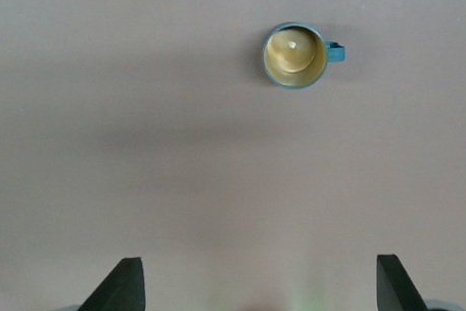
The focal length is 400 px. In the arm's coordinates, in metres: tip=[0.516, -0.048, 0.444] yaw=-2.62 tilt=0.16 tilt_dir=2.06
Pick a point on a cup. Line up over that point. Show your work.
Cup: at (296, 55)
Where the gripper would land: (276, 84)
Offset right in the image ≈ 0.029 m
Offset up in the image ≈ 0.033 m
Image right, in the arm's axes = (cos(yaw), sin(yaw)) = (cos(-2.62), sin(-2.62)) = (-0.867, -0.498)
Image up, in the arm's axes = (-sin(yaw), cos(yaw)) = (0.498, -0.867)
Move = offset right × image right + offset up × image up = 0.029 × (-0.867, -0.498) + 0.033 × (0.498, -0.867) = (-0.009, -0.043) m
Goal = tip + move = (0.516, -0.048) + (-0.009, -0.043) = (0.507, -0.091) m
Distance to move = √((-0.009)² + (-0.043)²) = 0.044 m
Already lined up (within 0.02 m)? 0.044 ≥ 0.02, so no
